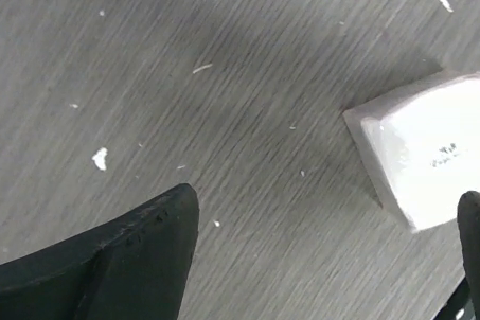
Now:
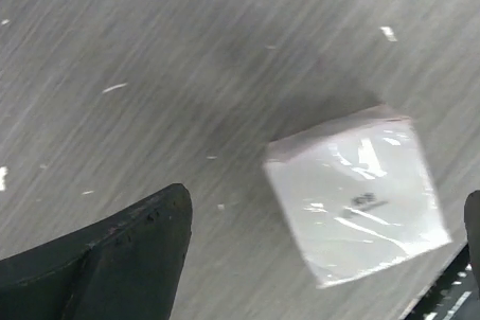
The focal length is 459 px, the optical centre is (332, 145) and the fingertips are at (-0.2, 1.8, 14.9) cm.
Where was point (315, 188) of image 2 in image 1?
[404, 142]
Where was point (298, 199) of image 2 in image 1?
[390, 153]
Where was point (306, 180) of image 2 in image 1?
[397, 135]
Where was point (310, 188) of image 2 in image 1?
[400, 142]
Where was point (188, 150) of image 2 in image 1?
[270, 123]
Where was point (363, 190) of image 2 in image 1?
[449, 140]
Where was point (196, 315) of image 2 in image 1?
[284, 275]
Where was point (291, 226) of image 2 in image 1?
[384, 177]
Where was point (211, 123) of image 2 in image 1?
[291, 96]
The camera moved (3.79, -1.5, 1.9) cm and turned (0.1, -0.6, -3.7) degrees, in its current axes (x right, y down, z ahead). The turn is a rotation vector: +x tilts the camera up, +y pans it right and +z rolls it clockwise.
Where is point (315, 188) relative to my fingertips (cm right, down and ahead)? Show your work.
Same point in image 1: (404, 142)
Lens distortion: small
Without the rotation = (404, 142) rotated by (-0.1, 0.6, 3.7) degrees = (409, 148)
Shift in x = 409 - 315 = 94 px
Pixels from centre = 409 - 332 = 77 px
Depth = (focal length × move right - pixels from centre × move ahead) / shift = (459 × 3.79 - 77 × 1.9) / 94 = (1739.61 - 146.3) / 94 = 1593.31 / 94 = 17.0 cm
Right of the camera = (x - centre x) × depth / focal length = (315 - 332) × 17.0 / 459 = -0.6 cm
Down from the camera = (y - centre y) × depth / focal length = (188 - 145) × 17.0 / 459 = 1.6 cm
Offset = (right, down, depth) - fingertips = (-0.6, 1.6, 17.0) - (-0.2, 1.8, 14.9) = (-0.4, -0.2, 2.1) cm
Between the fingers? maybe
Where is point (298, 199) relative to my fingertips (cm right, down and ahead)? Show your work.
Same point in image 1: (390, 153)
Lens distortion: small
Without the rotation = (390, 153) rotated by (-0.1, 0.6, 3.7) degrees = (394, 158)
Shift in x = 394 - 298 = 96 px
Pixels from centre = 394 - 332 = 62 px
Depth = (focal length × move right - pixels from centre × move ahead) / shift = (459 × 3.79 - 62 × 1.9) / 96 = (1739.61 - 117.8) / 96 = 1621.81 / 96 = 16.9 cm
Right of the camera = (x - centre x) × depth / focal length = (298 - 332) × 16.9 / 459 = -1.3 cm
Down from the camera = (y - centre y) × depth / focal length = (199 - 145) × 16.9 / 459 = 2.0 cm
Offset = (right, down, depth) - fingertips = (-1.3, 2.0, 16.9) - (-0.2, 1.8, 14.9) = (-1.1, 0.2, 2.0) cm
Between the fingers? maybe
